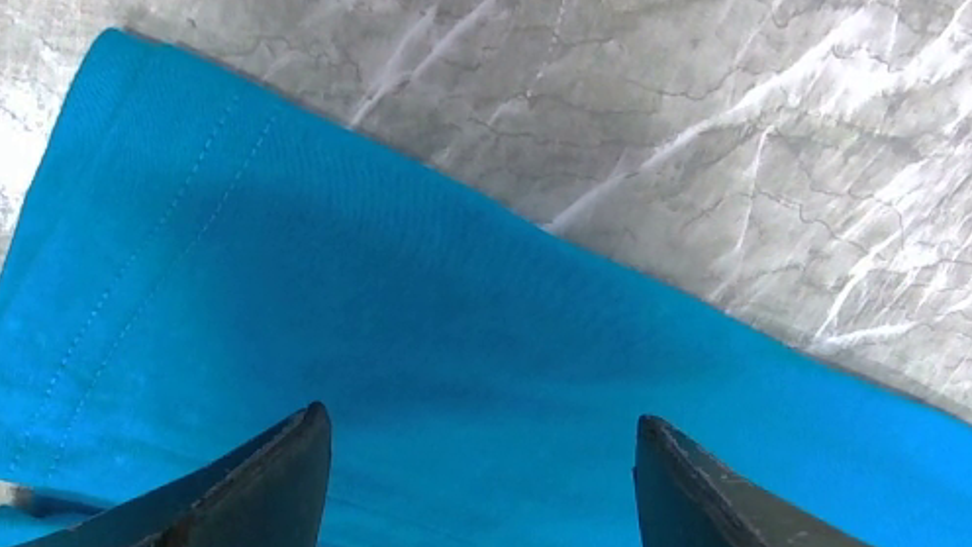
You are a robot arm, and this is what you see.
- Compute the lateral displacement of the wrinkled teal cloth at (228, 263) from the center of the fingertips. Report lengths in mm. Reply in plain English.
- The left-right offset of the wrinkled teal cloth at (228, 263) with respect to the end effector is 49 millimeters to the left.
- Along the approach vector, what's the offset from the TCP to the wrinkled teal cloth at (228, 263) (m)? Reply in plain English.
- The wrinkled teal cloth at (228, 263) lies ahead of the gripper tips, along the gripper axis, by 0.024 meters.
